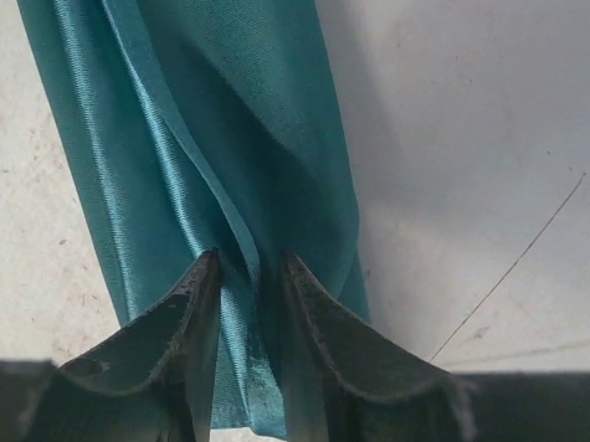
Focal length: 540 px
Query: distance from camera to point (229, 364)?
Result: ~15.7 cm
Query: Estimate depth: point (450, 143).
Result: ~15.3 cm
Query: What's the camera depth reading for point (285, 129)?
Result: ~14.7 cm
Query: Point (246, 113) — depth?
Result: ~14.8 cm
